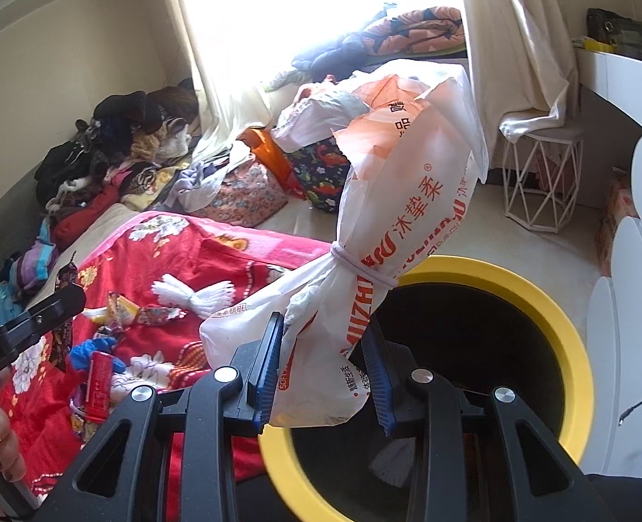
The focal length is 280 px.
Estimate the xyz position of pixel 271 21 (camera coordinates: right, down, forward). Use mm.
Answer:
(-335, -1583, 1354)

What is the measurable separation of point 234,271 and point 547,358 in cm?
37.2

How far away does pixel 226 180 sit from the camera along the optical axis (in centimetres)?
136.6

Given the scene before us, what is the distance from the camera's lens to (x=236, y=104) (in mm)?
1542

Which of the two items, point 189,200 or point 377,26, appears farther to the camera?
point 189,200

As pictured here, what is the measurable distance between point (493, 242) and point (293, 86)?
1.377 metres

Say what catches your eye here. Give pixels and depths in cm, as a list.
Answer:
- yellow-rimmed bin [556, 318]: 18.0 cm
- tied white bag [399, 207]: 9.0 cm

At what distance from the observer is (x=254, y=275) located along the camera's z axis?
14.00 inches

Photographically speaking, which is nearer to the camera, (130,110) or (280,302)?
(280,302)

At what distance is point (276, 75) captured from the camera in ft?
4.788

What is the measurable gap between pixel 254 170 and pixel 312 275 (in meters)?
1.511

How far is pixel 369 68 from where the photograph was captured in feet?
3.667

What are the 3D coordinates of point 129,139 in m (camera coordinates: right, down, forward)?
(-1.197, -0.745, 1.339)

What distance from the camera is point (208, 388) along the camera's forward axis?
0.232 ft

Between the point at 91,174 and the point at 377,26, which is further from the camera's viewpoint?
the point at 91,174

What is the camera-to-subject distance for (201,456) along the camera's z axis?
0.156 feet

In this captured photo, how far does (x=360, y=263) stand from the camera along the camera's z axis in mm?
101

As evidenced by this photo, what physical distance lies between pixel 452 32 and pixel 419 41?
0.545 feet
